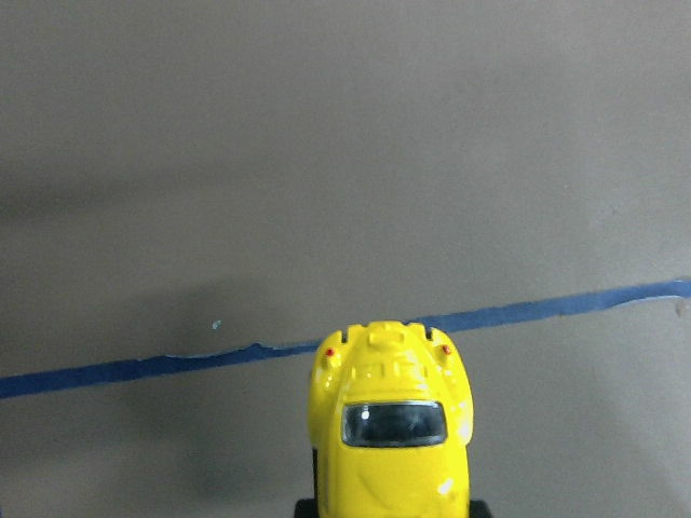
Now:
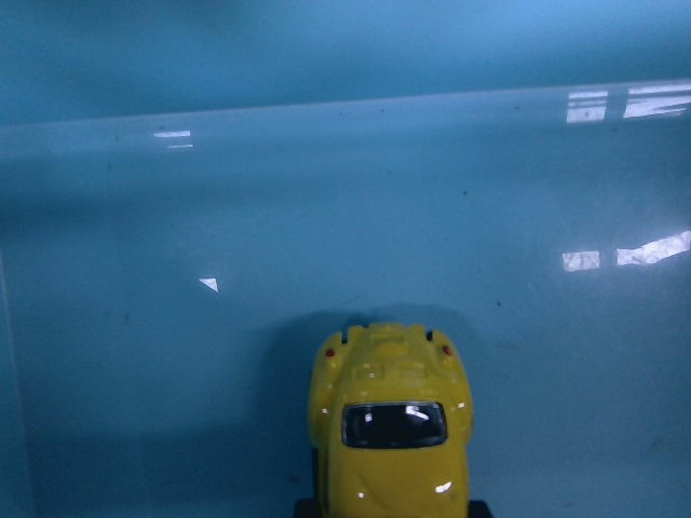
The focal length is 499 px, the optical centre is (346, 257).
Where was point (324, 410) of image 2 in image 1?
moved
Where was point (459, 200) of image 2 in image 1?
out of view
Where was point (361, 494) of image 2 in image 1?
moved
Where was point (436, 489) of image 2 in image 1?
moved
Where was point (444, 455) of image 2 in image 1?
moved
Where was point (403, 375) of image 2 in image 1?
moved
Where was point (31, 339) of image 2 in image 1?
out of view
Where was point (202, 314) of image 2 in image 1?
out of view
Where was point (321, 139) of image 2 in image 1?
out of view
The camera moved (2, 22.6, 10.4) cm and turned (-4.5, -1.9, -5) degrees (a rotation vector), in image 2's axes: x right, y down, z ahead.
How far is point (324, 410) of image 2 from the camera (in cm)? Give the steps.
In image 1: it moved, so can't triangulate
Estimated depth ~ 13.5 cm
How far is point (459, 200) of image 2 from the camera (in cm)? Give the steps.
In image 1: out of view, so can't triangulate
Estimated depth ~ 17.0 cm
